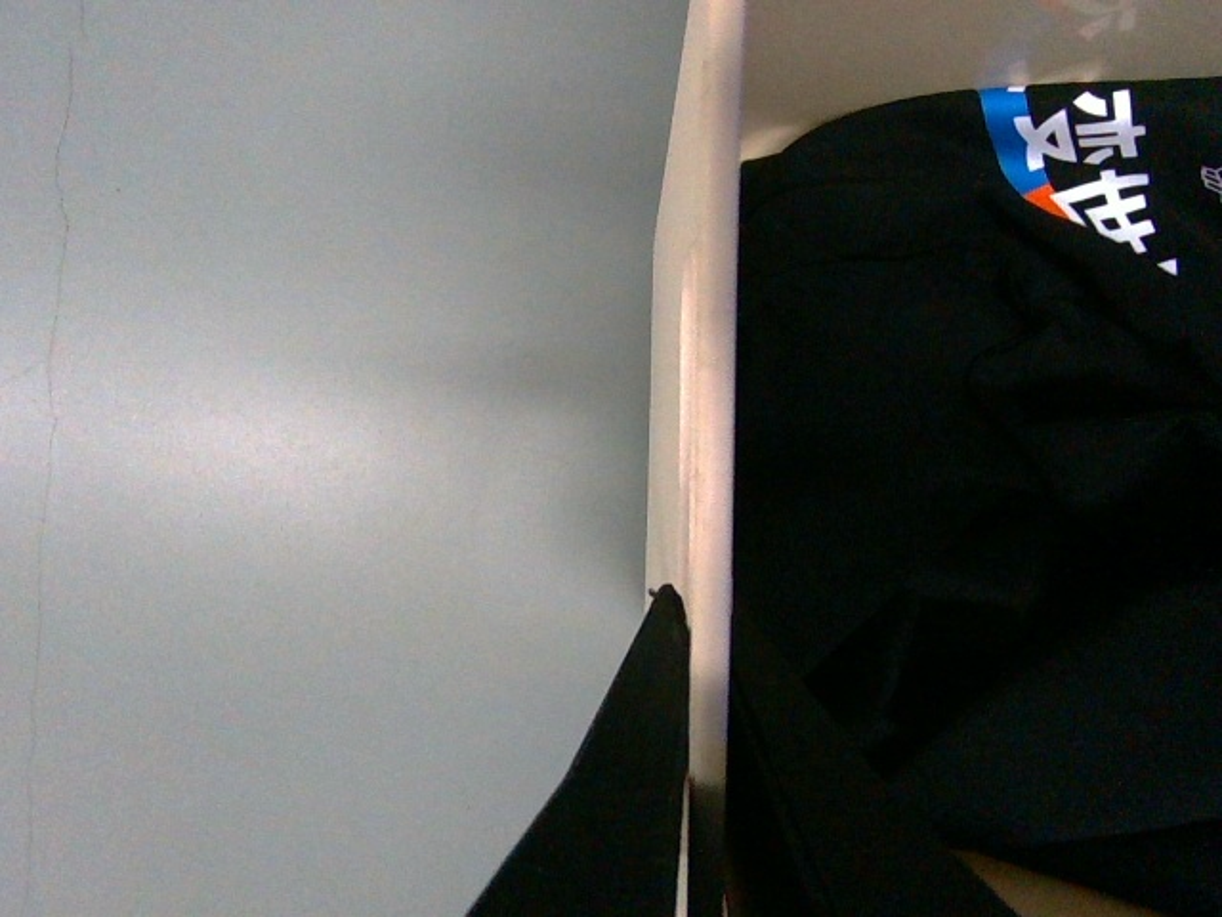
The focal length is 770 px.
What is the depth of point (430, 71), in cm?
27.2
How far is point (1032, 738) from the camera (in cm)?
20.1
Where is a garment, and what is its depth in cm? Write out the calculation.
Position in the image: (978, 491)
Endpoints: (978, 94), (978, 849)
Apparent size = 849 - 94 = 755 px
Physical size ~ 21.8 cm
Distance from the camera = focal length * physical size / apparent size = 770 * 21.8 / 755 = 22.2 cm
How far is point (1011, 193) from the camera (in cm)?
21.8
